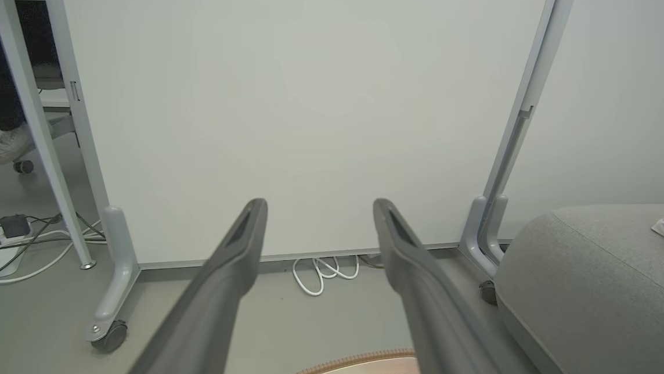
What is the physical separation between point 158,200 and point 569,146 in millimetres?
1105

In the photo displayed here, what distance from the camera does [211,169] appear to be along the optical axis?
2.073 feet

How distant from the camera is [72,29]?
471 millimetres

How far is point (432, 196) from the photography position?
0.787m

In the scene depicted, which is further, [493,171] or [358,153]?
[493,171]

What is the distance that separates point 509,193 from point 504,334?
0.398 metres

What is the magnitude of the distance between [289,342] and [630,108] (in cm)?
112.2

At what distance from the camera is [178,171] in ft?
2.029

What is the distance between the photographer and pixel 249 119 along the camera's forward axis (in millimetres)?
601

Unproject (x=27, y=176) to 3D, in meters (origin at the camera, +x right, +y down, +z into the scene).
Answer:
(-1.364, -0.048, 1.189)

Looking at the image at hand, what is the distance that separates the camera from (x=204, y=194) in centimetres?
65.3

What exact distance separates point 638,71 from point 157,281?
4.677 feet

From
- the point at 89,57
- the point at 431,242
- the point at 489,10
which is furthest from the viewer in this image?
the point at 431,242

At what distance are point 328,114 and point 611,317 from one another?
0.601 metres

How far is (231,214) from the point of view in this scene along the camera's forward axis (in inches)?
27.10

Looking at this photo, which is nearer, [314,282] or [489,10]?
[489,10]

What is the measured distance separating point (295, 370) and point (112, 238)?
51.1 centimetres

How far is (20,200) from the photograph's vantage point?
3.341 ft

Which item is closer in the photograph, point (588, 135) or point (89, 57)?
point (89, 57)

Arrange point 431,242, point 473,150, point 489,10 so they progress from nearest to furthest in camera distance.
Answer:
point 489,10 < point 473,150 < point 431,242

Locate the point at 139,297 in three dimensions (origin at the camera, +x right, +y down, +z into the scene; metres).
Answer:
(-0.493, 0.282, 0.704)

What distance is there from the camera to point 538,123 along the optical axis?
752mm

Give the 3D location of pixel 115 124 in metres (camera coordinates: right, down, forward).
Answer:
(-0.436, -0.126, 0.552)
